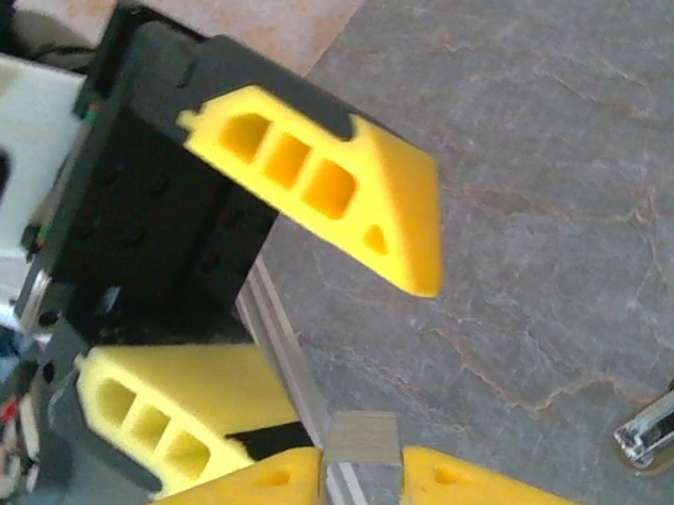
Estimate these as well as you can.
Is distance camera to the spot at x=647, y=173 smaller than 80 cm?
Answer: Yes.
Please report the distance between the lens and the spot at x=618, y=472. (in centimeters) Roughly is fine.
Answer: 26 cm.
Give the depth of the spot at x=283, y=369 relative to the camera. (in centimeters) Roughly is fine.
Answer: 47 cm.
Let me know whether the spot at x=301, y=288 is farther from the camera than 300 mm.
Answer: Yes.
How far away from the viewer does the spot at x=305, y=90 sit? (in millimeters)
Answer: 119 mm.
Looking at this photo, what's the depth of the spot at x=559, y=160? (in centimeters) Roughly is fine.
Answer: 36 cm.
